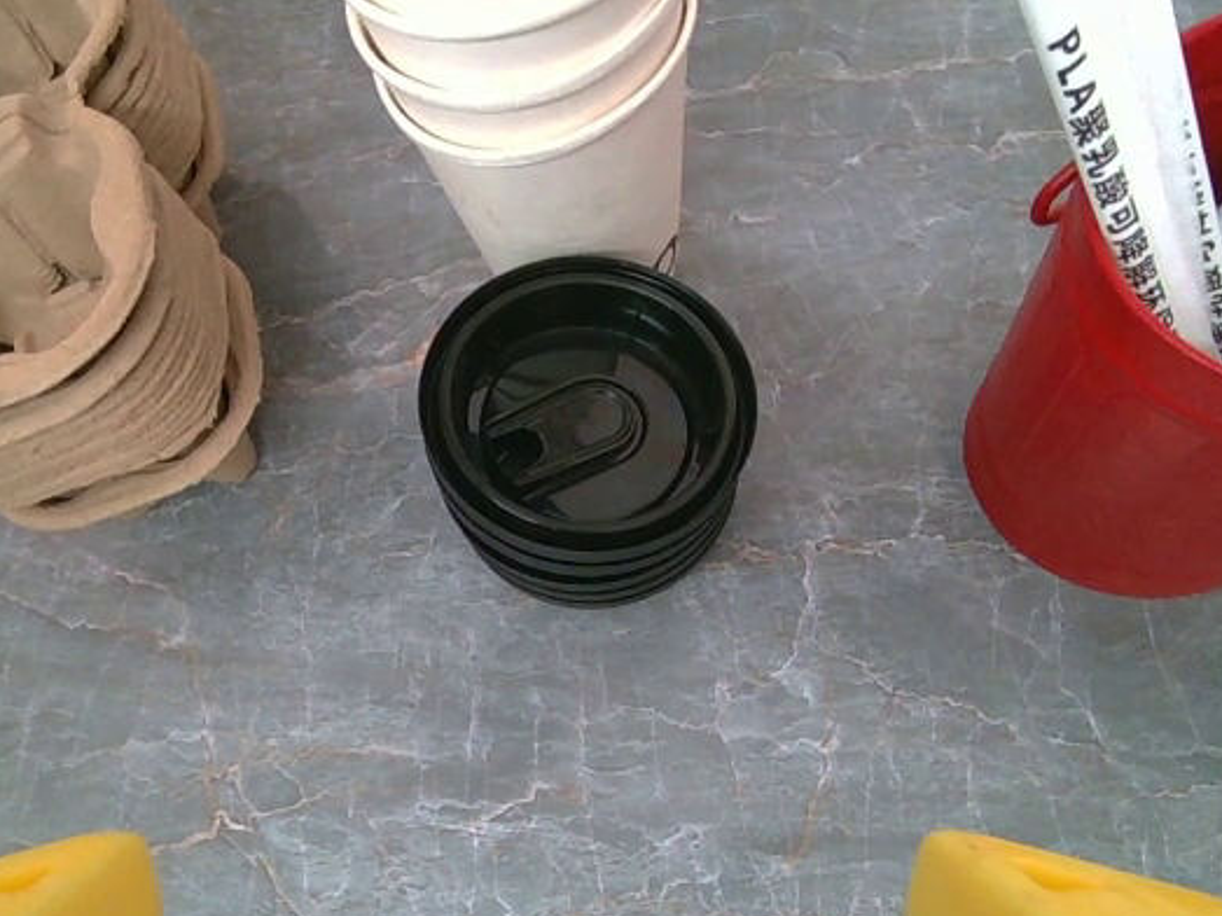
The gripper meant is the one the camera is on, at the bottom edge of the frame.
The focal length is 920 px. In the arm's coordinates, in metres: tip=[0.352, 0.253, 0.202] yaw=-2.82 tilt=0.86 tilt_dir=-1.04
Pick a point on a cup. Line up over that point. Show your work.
Cup: pixel (1113, 442)
Going straight down, the gripper lands at: (685, 889)
Error right in the image ≈ 0.108 m
Error up in the image ≈ 0.092 m
Image right, in the arm's axes = (cos(yaw), sin(yaw)) = (cos(-2.82), sin(-2.82)) = (-0.949, -0.316)
Image up, in the arm's axes = (-sin(yaw), cos(yaw)) = (0.316, -0.949)
Move = error right × image right + error up × image up = 0.108 × (-0.949, -0.316) + 0.092 × (0.316, -0.949) = (-0.073, -0.121) m
Goal = tip + move = (0.352, 0.253) + (-0.073, -0.121) = (0.279, 0.132) m
Length of the move = √((-0.073)² + (-0.121)²) = 0.141 m
Lined up before the move (within 0.02 m)? 0.141 ≥ 0.02, so no
